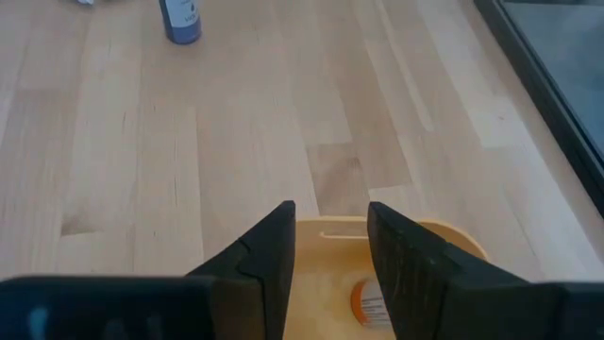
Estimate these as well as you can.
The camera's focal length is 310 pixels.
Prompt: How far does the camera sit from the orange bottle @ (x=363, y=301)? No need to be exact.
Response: roughly 216 millimeters

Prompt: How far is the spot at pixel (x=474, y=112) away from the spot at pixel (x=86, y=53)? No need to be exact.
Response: roughly 398 millimeters

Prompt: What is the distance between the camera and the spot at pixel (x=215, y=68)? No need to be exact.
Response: roughly 299 millimeters

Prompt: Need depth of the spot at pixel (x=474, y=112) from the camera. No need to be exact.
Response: roughly 339 millimeters

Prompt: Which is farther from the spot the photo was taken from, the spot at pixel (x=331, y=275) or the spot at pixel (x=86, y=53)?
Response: the spot at pixel (x=86, y=53)

